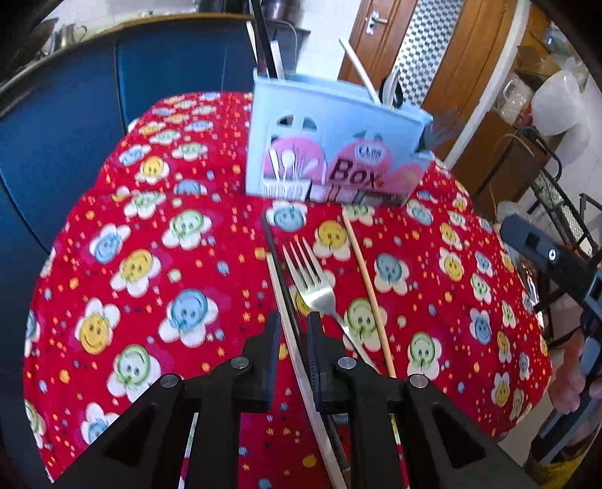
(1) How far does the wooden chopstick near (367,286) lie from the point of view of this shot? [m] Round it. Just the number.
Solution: 0.17
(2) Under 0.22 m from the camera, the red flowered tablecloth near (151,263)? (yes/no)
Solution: Yes.
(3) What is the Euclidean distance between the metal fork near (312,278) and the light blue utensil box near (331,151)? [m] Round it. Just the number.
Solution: 0.11
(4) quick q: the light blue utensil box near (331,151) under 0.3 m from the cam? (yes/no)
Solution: Yes.
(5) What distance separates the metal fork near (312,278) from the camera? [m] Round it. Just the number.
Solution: 0.17
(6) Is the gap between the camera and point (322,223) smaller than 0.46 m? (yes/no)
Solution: Yes.
